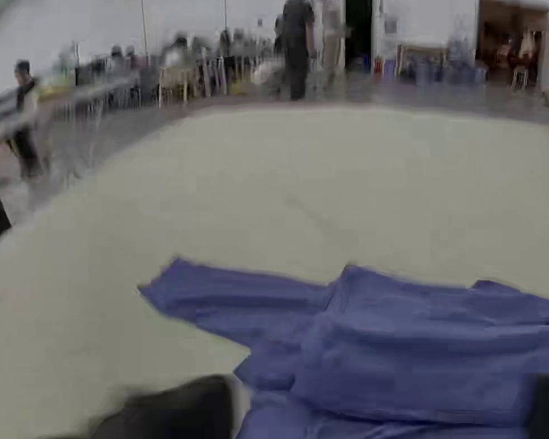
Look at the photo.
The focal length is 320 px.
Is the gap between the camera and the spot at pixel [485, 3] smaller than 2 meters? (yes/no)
no
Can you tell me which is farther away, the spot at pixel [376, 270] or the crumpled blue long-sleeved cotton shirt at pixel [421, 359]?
spot at pixel [376, 270]
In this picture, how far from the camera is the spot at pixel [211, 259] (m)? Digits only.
0.469
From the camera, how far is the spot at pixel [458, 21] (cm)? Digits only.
489.7
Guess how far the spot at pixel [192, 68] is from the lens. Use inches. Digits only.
196.9
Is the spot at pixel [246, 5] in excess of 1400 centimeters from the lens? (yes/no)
no
